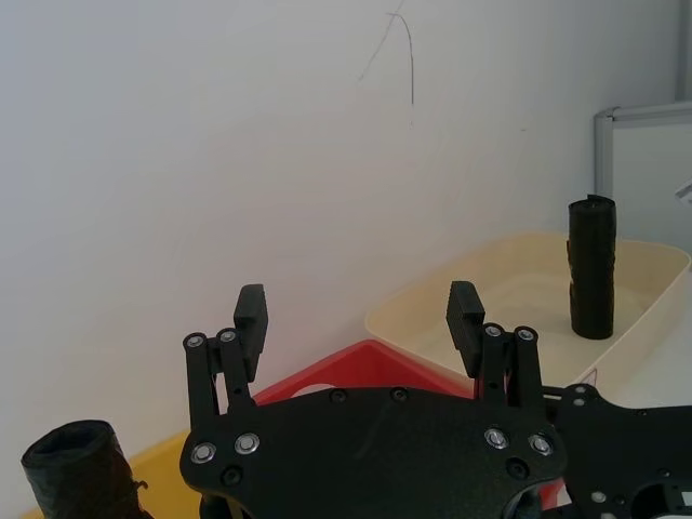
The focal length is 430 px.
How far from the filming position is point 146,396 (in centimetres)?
41.5

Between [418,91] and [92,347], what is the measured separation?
43.7cm

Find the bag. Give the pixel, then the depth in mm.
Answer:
(591, 265), 469 mm

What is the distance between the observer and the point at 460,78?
21.36 inches

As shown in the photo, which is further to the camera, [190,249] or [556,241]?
[556,241]

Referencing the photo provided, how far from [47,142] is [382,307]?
1.220ft

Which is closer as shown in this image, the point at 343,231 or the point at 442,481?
the point at 442,481

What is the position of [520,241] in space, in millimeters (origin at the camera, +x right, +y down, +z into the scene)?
(275, -30, 663)

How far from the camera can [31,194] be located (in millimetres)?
309

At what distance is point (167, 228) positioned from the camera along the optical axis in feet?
1.25

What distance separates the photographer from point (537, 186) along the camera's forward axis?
72.1 cm

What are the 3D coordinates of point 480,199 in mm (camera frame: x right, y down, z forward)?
(199, -90, 624)

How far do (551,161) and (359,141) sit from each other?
43.6cm

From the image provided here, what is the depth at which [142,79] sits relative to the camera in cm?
32.9

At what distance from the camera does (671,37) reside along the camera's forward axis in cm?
95.5

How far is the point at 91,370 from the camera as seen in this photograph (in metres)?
0.38

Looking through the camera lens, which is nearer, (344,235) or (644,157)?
(344,235)

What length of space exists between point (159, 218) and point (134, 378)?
0.515 feet
